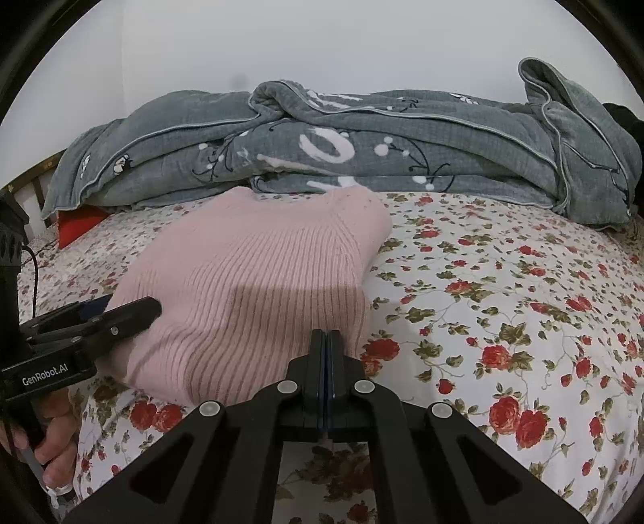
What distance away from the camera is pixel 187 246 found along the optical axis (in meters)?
0.171

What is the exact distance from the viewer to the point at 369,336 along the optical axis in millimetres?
152

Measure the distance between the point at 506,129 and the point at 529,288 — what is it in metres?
0.326

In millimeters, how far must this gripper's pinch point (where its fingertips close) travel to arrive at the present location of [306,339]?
16

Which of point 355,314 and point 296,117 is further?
point 296,117

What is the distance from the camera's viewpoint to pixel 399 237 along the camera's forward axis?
0.882 feet

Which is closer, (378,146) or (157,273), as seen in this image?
(157,273)

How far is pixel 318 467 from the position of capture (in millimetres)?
83

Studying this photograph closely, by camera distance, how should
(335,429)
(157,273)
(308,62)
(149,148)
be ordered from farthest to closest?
(308,62), (149,148), (157,273), (335,429)

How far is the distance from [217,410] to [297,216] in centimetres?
16.6

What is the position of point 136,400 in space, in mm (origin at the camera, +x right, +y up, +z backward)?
(-122, -80, -108)

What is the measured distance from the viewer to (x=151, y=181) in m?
0.451

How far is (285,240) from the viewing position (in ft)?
0.539

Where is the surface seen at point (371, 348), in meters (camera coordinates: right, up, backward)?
(0.026, -0.044, -0.143)

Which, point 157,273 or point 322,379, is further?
point 157,273

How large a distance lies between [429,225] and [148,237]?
43.8cm

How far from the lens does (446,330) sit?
141 mm

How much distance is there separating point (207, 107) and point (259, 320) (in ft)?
1.868

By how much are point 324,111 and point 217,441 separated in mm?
495

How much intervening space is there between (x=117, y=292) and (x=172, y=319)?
75 mm

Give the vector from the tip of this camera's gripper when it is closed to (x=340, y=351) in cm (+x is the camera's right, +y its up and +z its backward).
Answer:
(0.4, 0.5, 3.1)

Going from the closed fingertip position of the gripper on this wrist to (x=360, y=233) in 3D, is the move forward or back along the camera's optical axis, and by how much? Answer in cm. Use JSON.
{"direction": "forward", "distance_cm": 4.4}

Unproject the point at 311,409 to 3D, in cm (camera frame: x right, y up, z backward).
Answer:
(-0.5, -4.2, -7.0)

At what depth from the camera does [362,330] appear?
129mm

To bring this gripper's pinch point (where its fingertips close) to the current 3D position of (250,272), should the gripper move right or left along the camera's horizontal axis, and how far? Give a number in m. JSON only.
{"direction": "left", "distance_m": 0.046}

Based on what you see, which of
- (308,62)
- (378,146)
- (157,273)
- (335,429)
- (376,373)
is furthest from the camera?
(308,62)

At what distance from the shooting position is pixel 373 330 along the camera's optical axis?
0.510 ft
